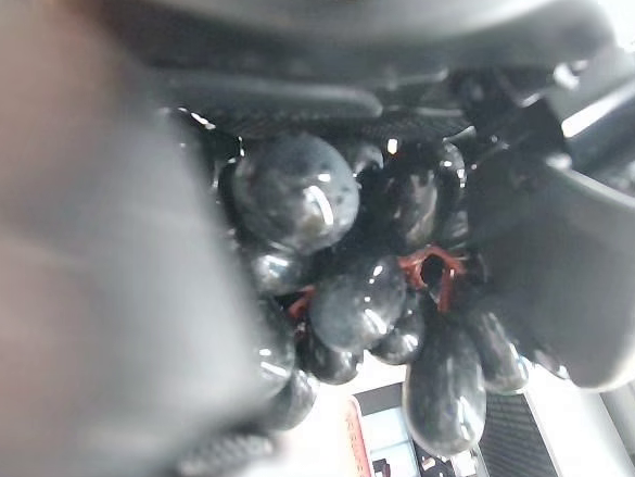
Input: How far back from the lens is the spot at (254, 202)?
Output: 6.8 cm
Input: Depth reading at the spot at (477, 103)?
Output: 5.9 cm
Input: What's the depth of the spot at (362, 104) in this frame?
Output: 6.1 cm
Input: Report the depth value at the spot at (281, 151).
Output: 6.8 cm
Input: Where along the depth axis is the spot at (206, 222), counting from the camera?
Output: 6.5 cm
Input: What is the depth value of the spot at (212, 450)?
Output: 6.6 cm
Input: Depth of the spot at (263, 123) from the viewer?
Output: 6.6 cm
